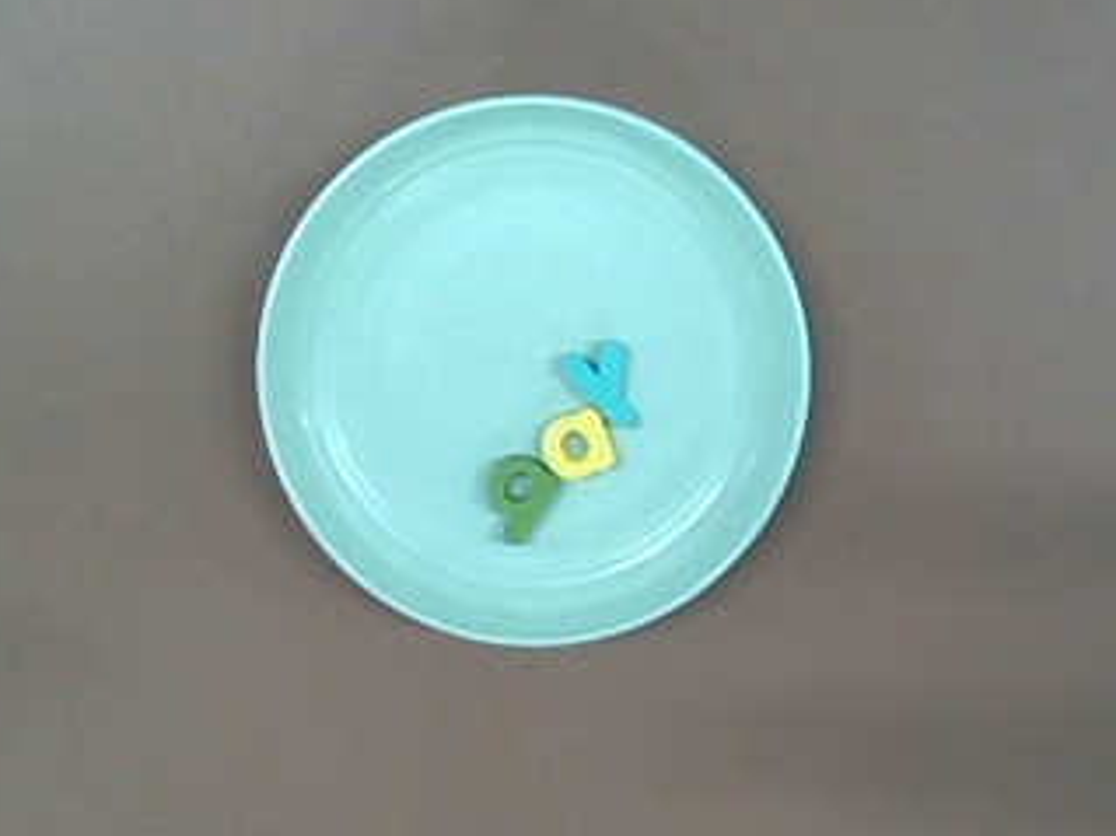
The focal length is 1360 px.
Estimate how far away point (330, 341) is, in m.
0.498
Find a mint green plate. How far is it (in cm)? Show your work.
Pixel: (509, 236)
Endpoints: (338, 175), (729, 566)
Apparent size = √((729 − 338)² + (566 − 175)²) = 553 px
True size ≈ 19.9 cm
Depth = focal length × true size / apparent size = 1360 × 19.9 / 553 = 48.9 cm
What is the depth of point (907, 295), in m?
0.502
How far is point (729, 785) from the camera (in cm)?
55.7
